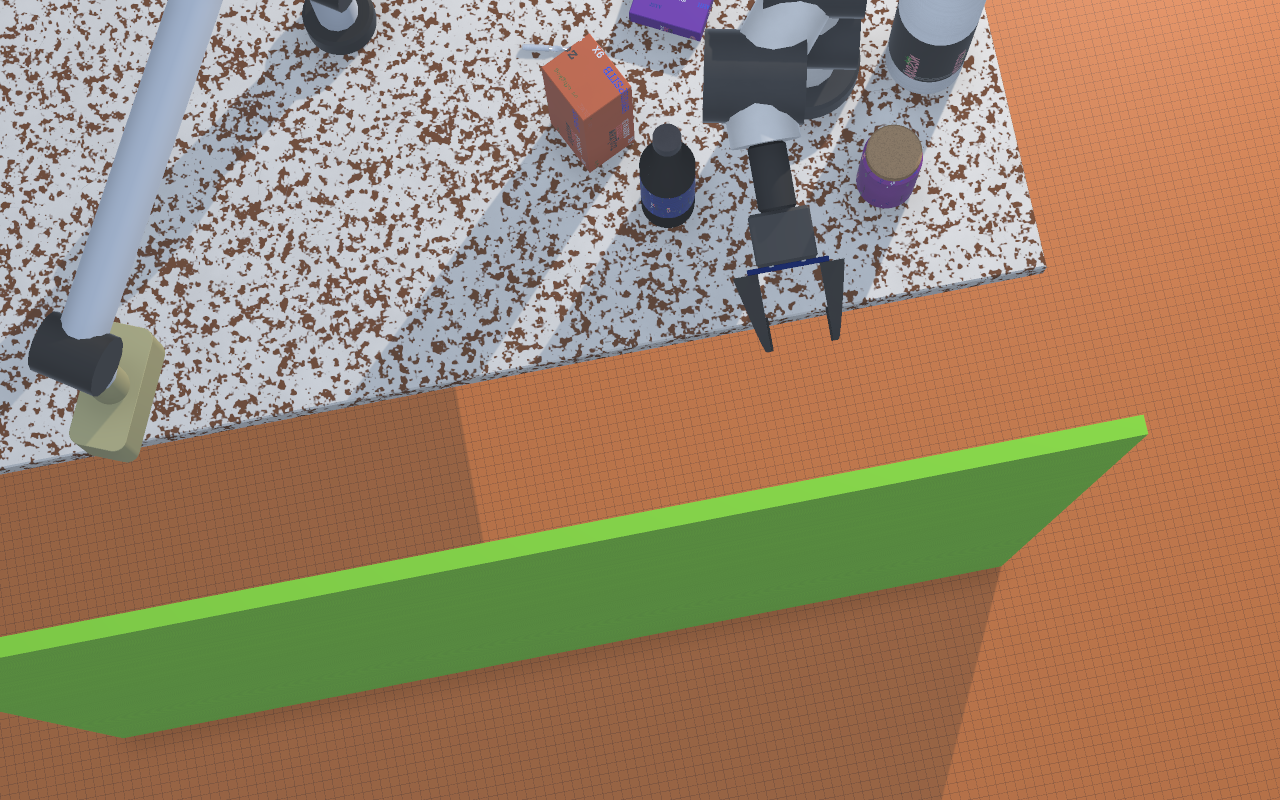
Can you tell how far the box at <589, 102> is from the camera? Use a full sentence. -> The estimated depth of the box at <589, 102> from the camera is 2.35 metres.
Looking at this photo, what's the depth of the bottle at <667, 178>? Use a full sentence. -> Along the camera's viewing axis, the bottle at <667, 178> is 2.35 metres out.
I'd like the distance from the camera to the jar at <889, 166>. Use a full sentence. -> From the lens, the jar at <889, 166> is about 2.40 metres away.
From where this photo was taken, how far away is the spot at <762, 257>? Use a full sentence. -> The range from the camera to the spot at <762, 257> is 2.34 metres.
